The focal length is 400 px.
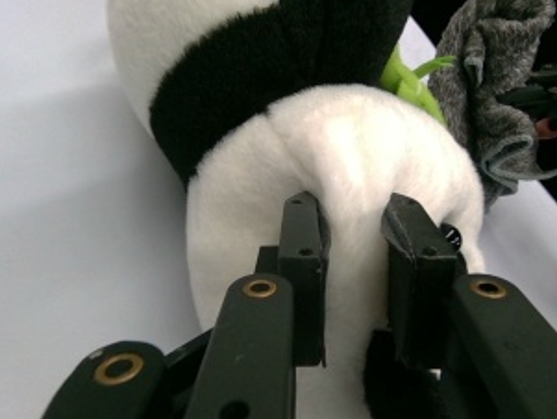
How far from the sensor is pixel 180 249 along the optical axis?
19.8cm

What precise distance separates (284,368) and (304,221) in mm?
40

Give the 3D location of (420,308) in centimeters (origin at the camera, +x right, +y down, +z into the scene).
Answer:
(2.7, 1.9, 7.5)

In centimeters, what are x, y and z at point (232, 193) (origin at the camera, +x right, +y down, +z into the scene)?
(-1.3, -0.4, 11.4)

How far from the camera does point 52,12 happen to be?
0.224m

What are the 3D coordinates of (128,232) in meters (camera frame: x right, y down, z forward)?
(-0.067, 0.010, 0.189)

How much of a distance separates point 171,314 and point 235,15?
12.5 cm

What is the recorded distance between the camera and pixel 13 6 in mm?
213

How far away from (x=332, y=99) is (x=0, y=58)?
16.4 centimetres

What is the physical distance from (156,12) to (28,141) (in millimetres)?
91

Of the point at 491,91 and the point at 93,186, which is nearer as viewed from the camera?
the point at 93,186

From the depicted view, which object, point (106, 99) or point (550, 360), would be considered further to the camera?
point (106, 99)

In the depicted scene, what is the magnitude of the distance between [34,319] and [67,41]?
14.5 centimetres

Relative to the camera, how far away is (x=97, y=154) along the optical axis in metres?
0.199

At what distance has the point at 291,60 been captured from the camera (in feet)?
0.447

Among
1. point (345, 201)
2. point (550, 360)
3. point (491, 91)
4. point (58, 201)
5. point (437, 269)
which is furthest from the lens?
point (491, 91)

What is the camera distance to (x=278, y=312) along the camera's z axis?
0.208 ft

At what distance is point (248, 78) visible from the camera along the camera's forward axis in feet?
0.454

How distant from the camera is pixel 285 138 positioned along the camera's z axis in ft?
0.360

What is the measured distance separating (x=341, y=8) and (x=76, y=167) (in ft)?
0.446

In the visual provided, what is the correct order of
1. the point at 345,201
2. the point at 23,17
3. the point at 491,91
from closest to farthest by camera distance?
the point at 345,201 < the point at 23,17 < the point at 491,91

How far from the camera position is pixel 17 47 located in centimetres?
20.4

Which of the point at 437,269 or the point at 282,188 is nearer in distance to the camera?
the point at 437,269
